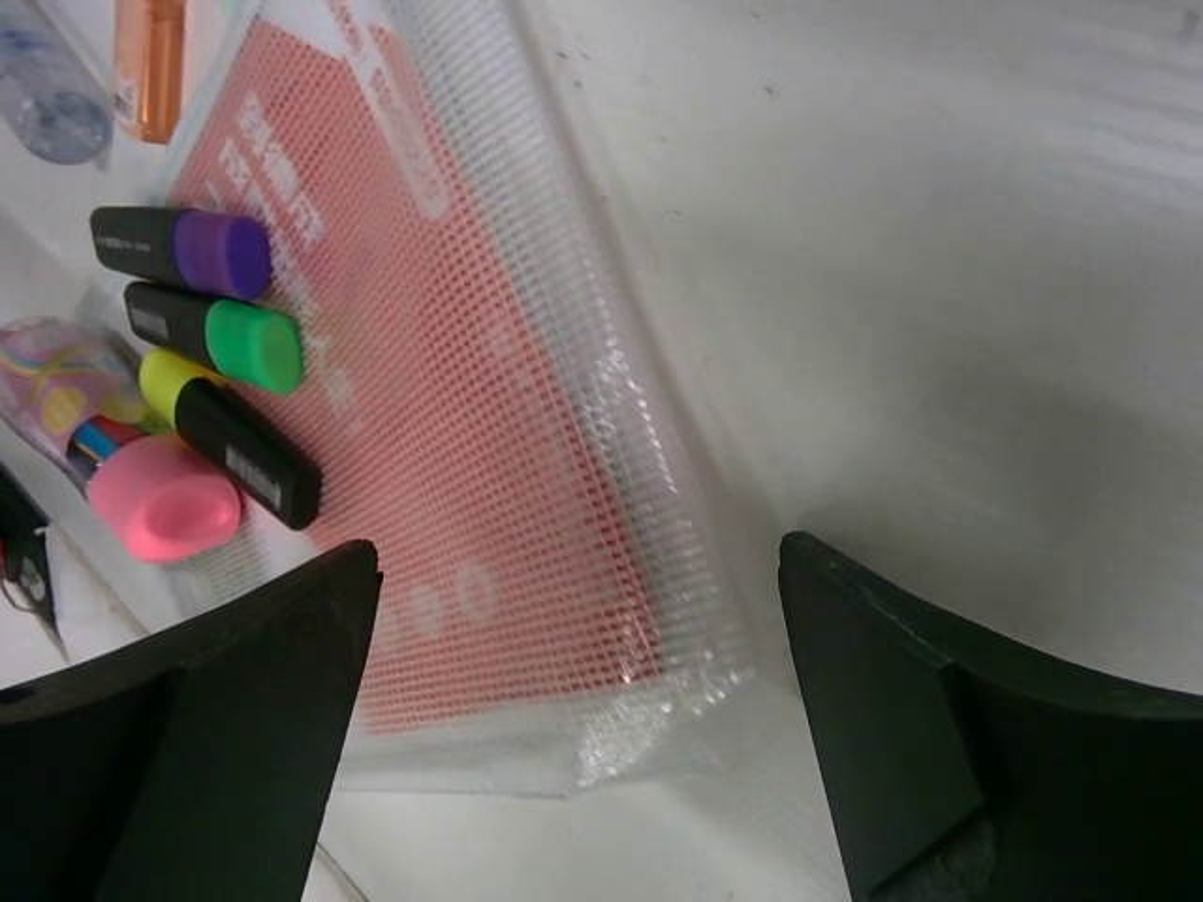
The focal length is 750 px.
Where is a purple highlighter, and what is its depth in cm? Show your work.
Pixel: (202, 252)
Edges: (175, 286), (186, 209)
Span in pixels = √((186 − 175)² + (286 − 209)²) = 78 px
Real span ≈ 2.6 cm
Depth = focal length × real span ÷ span in pixels = 750 × 2.6 ÷ 78 = 25.0 cm
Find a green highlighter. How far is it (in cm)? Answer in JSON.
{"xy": [249, 342], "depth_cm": 22.9}
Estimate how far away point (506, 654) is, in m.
0.211
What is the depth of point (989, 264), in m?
0.118
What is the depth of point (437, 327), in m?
0.199
